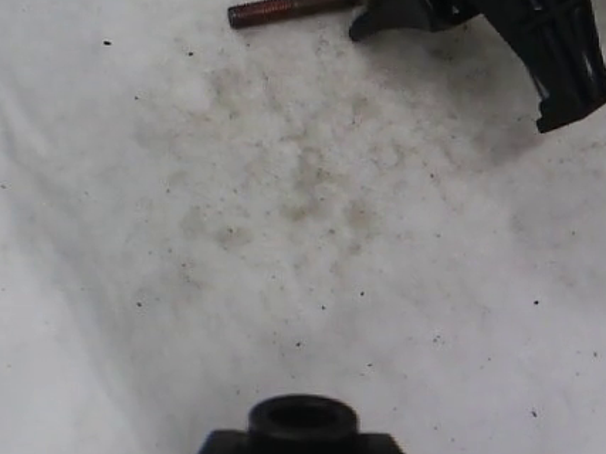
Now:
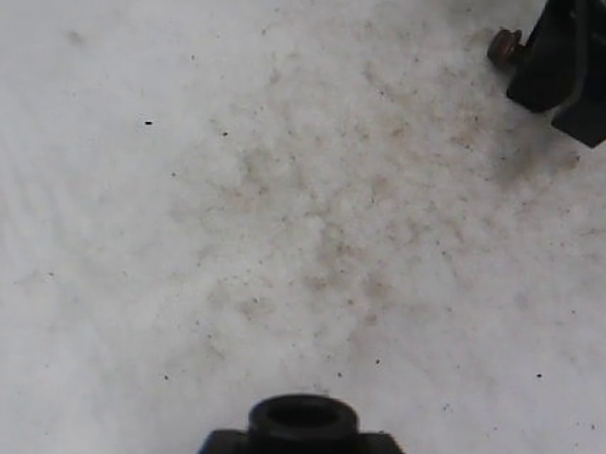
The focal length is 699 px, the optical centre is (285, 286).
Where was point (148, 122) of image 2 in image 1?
[107, 42]
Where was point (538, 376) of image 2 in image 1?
[535, 303]
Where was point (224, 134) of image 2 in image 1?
[190, 53]
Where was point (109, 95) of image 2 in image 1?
[63, 15]
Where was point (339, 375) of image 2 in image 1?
[323, 308]
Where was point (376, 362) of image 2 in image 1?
[361, 293]
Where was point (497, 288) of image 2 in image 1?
[490, 211]
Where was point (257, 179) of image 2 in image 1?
[228, 102]
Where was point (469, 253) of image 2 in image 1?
[459, 174]
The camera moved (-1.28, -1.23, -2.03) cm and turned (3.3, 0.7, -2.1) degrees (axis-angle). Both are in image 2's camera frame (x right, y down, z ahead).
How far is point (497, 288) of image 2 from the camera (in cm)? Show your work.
Match in image 1: (490, 211)
Lens distortion: small
With the camera's turn undone = (490, 211) rotated by (-3.3, -0.7, 2.1) degrees = (482, 259)
Shift in y = 259 − 288 = -29 px
Pixels from centre = 259 − 286 = -27 px
Depth = (focal length × move down − pixels from centre × move ahead) / shift = (699 × (-1.23) − (-27) × (-2.03)) / (-29) = (-859.77 − 54.81) / (-29) = -914.58 / (-29) = 31.5 cm
